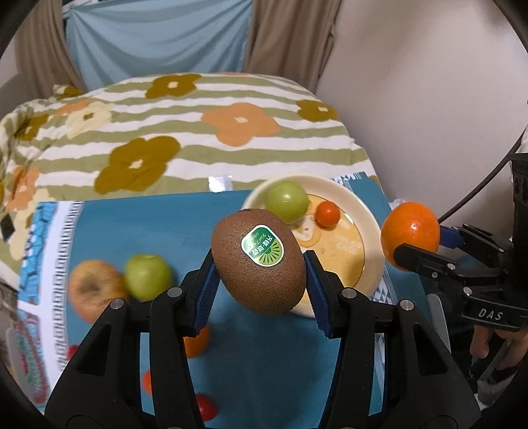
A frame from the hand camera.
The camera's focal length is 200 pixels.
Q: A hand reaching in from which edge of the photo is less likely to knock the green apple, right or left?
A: right
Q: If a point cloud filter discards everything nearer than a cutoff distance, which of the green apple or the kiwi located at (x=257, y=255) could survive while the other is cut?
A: the green apple
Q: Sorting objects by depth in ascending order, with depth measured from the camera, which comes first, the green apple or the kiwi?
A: the kiwi
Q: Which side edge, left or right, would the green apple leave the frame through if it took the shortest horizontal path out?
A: left
